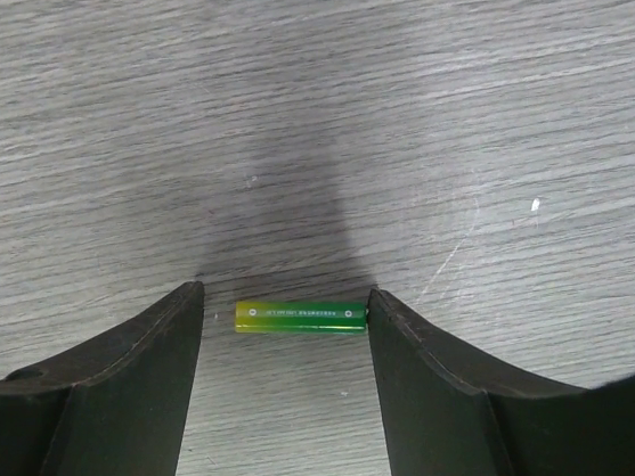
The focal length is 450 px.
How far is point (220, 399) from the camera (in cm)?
15.9
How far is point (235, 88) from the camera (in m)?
0.139
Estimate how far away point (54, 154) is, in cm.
14.3
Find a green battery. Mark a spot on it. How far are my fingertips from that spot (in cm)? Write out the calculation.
Where the fingertips would meet: at (284, 298), depth ≈ 14.9 cm
Green battery: at (311, 318), depth ≈ 14.5 cm
Forward = object depth - fingertip depth = 14.5 - 14.9 = -0.4 cm
Right of the fingertips ≈ 0.9 cm
Down from the fingertips ≈ 0.6 cm
Straight-line distance = sqrt(forward^2 + right^2 + down^2) = sqrt((-0.4)^2 + 0.9^2 + 0.6^2) = 1.2 cm
